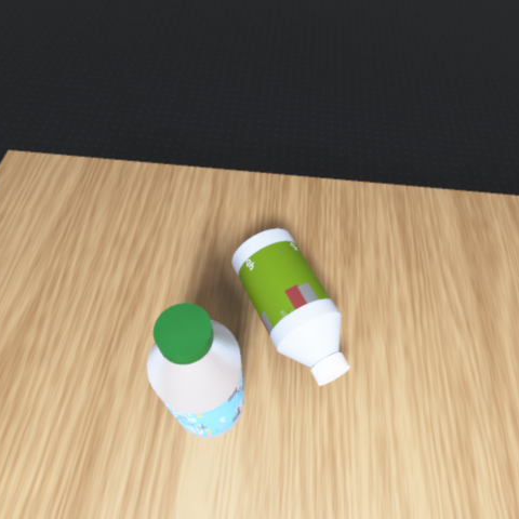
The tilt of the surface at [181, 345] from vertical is 90°.
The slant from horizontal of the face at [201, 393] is 65°.
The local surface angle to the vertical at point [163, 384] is 25°.
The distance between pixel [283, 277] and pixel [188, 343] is 0.153 m.
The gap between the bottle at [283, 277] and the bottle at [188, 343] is 0.039 m.
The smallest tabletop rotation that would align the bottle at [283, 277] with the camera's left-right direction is 64°.
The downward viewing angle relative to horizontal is 58°.
